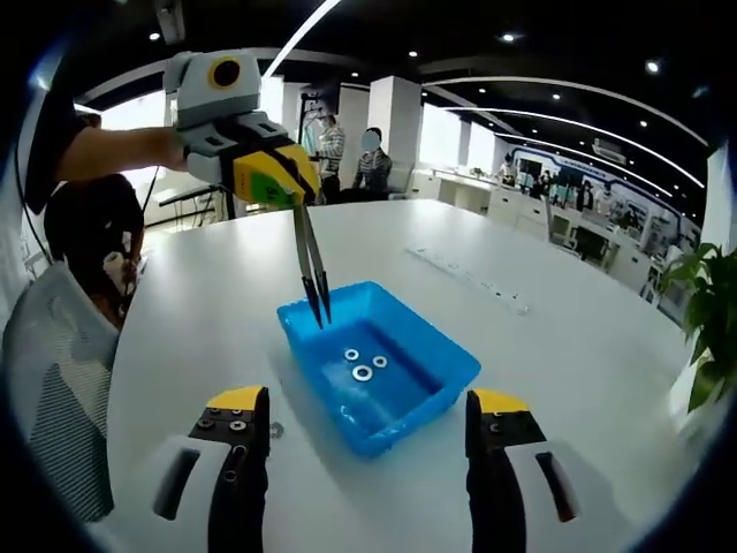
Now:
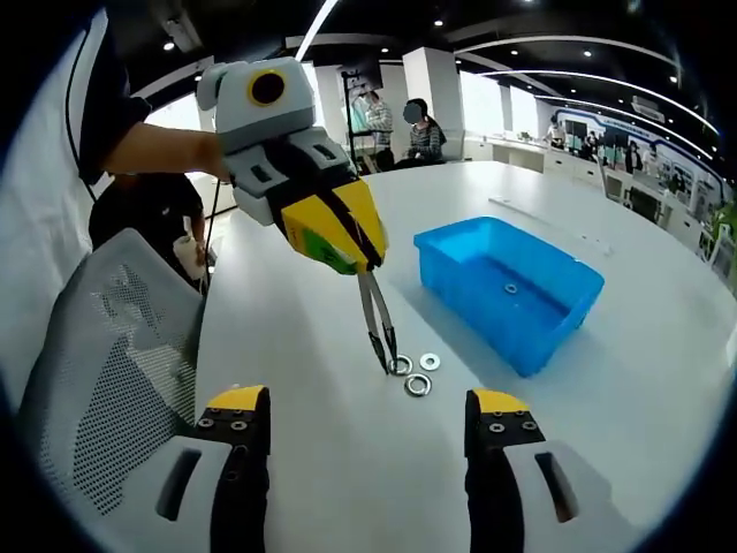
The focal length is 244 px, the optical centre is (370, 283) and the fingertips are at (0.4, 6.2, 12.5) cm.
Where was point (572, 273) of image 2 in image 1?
[445, 354]
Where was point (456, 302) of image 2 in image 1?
[308, 376]
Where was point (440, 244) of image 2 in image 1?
[301, 319]
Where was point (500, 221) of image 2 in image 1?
[382, 289]
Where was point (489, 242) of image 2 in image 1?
[369, 309]
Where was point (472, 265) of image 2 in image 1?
[343, 335]
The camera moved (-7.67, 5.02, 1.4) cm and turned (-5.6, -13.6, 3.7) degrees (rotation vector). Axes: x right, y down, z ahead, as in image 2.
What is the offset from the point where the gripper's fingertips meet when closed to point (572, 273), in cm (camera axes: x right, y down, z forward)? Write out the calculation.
In image 1: (445, 354)
Lens distortion: too large to triangulate
Depth: about 17.9 cm
Right of the camera: about 19.9 cm
Down from the camera: about -0.9 cm
From the fingertips = (right, down, depth) - fingertips = (19.9, -0.9, 17.9) - (0.4, 6.2, 12.5) = (19.5, -7.1, 5.4) cm
Between the fingers? no
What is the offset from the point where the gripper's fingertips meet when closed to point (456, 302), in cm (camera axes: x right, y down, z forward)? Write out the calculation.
In image 1: (308, 376)
Lens distortion: too large to triangulate
Depth: about 21.2 cm
Right of the camera: about 7.8 cm
Down from the camera: about 1.8 cm
From the fingertips = (right, down, depth) - fingertips = (7.8, 1.8, 21.2) - (0.4, 6.2, 12.5) = (7.4, -4.4, 8.7) cm
Between the fingers? no
